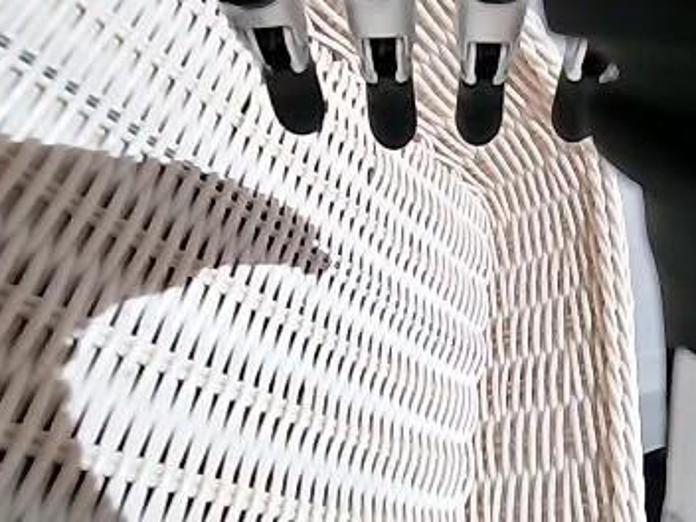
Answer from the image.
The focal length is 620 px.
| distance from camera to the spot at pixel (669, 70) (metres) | 0.052 |
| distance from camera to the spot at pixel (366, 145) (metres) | 0.258 |
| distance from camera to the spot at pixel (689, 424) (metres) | 0.066 |
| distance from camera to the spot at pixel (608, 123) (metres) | 0.060 |
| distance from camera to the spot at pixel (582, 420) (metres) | 0.240 |
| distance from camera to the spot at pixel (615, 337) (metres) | 0.249 |
